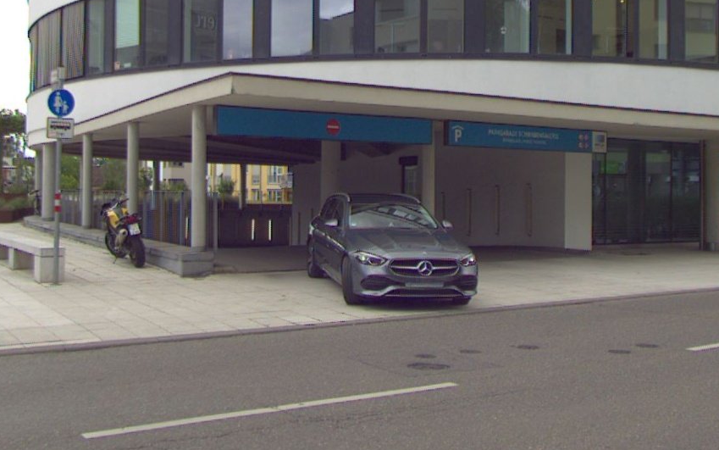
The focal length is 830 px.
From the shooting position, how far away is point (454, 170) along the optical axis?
81.1ft

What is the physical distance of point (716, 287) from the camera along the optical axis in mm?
13468

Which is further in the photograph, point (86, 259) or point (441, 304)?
point (86, 259)

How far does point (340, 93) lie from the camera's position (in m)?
14.3

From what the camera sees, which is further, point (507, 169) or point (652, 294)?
point (507, 169)

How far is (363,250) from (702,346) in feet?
14.9

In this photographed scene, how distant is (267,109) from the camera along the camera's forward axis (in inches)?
589

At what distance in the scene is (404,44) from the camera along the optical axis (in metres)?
20.7

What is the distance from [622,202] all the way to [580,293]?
43.3 ft

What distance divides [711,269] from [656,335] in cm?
826

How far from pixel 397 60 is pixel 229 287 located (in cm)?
1057

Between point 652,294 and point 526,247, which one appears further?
point 526,247

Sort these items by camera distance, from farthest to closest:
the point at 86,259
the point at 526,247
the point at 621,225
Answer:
1. the point at 621,225
2. the point at 526,247
3. the point at 86,259

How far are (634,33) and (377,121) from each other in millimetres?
12465

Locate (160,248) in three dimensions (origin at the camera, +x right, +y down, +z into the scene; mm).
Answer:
(-3604, 414, 14874)

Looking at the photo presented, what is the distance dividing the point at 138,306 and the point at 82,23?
57.0 ft

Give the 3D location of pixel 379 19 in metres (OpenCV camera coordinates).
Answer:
(0.60, -6.06, 25.36)

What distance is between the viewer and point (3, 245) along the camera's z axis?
14.4 meters

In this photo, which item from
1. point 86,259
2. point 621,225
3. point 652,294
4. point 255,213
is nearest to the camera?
point 652,294

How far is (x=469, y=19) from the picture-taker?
20.6 meters

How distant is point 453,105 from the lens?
16.6m

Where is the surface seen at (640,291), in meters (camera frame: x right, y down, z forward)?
(4.13, 0.92, 12.77)

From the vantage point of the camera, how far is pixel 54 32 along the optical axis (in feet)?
84.7
